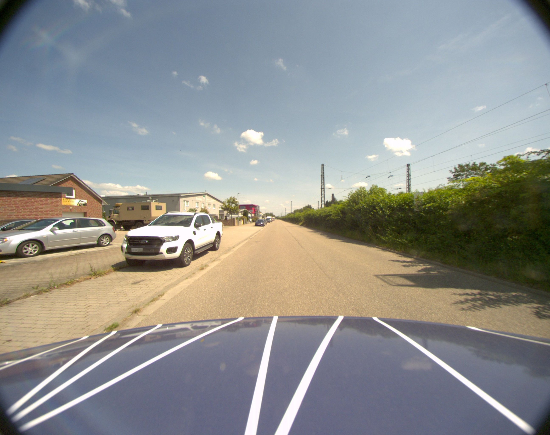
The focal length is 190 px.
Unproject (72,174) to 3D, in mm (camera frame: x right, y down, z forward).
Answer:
(-22178, -4926, 21067)

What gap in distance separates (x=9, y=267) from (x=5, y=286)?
8.73 feet

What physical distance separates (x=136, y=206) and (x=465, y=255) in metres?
27.4

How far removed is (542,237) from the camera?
3990mm

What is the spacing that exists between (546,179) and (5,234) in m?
15.9

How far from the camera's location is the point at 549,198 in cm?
404

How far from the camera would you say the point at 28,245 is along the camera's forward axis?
22.8ft

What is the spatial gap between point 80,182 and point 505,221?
108 feet

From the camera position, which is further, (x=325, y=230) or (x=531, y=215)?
(x=325, y=230)

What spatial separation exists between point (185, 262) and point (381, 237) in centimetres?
928

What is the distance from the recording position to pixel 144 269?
21.0ft

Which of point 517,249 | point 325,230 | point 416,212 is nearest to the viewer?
point 517,249

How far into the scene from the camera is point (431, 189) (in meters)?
40.7

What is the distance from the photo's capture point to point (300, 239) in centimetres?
1491

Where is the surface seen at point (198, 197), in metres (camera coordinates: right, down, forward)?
(-18.10, -5.28, 45.36)

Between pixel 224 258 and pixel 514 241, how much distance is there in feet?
29.4

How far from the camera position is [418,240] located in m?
7.57

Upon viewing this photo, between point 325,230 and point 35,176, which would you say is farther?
point 35,176

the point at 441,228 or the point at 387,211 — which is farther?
the point at 387,211

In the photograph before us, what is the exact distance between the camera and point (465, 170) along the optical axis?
3618 centimetres

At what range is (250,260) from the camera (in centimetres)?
781

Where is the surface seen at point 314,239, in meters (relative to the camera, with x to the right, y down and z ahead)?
(2.87, 1.45, 14.55)

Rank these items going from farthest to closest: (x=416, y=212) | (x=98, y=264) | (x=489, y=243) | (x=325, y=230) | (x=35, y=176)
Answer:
1. (x=35, y=176)
2. (x=325, y=230)
3. (x=416, y=212)
4. (x=98, y=264)
5. (x=489, y=243)
